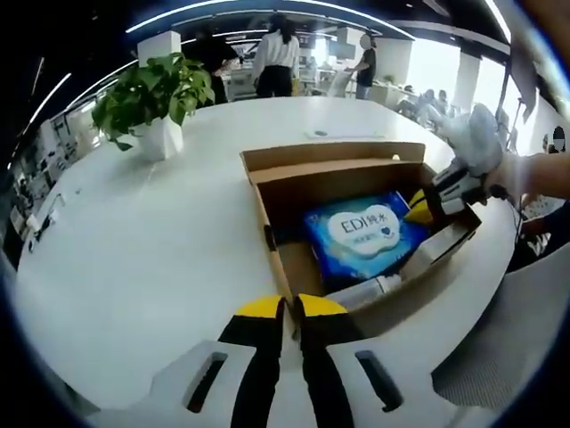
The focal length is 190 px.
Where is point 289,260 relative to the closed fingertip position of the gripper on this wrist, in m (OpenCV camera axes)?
(0.000, 0.011, 0.112)

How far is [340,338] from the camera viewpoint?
6.6cm

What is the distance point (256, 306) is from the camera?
0.311 feet

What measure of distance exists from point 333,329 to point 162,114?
20.62 inches

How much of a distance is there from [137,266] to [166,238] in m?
0.071

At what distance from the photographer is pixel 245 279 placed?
217 mm

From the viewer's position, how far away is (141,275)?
20.1cm

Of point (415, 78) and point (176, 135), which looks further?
point (415, 78)

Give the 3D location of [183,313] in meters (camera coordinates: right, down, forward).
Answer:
(-0.133, 0.123, 0.177)

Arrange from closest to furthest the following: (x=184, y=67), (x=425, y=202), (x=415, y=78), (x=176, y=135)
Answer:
(x=425, y=202) < (x=184, y=67) < (x=176, y=135) < (x=415, y=78)

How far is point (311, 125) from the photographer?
58.4 centimetres

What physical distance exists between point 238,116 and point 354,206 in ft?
2.065

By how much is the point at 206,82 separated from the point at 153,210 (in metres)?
0.381

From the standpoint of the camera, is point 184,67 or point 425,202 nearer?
point 425,202

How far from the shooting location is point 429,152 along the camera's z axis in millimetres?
525

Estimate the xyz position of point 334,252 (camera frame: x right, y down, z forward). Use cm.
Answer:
(4.9, 4.6, 21.0)

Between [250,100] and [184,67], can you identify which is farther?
[250,100]

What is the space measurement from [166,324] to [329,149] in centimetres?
41.1

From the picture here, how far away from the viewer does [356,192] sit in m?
0.263

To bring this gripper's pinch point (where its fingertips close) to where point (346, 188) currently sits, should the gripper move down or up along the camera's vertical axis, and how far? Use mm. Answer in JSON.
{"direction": "up", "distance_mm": 84}

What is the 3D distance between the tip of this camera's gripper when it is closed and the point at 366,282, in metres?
0.107

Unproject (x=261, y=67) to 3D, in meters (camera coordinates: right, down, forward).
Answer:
(-0.327, -1.552, 1.553)

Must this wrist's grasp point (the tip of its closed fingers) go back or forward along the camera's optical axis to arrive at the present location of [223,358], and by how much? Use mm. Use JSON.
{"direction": "back", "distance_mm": 71}

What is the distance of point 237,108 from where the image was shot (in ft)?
2.514

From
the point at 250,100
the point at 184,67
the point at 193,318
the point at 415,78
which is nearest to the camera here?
the point at 193,318

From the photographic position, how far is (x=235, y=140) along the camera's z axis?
0.492 metres

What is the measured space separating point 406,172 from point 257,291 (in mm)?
290
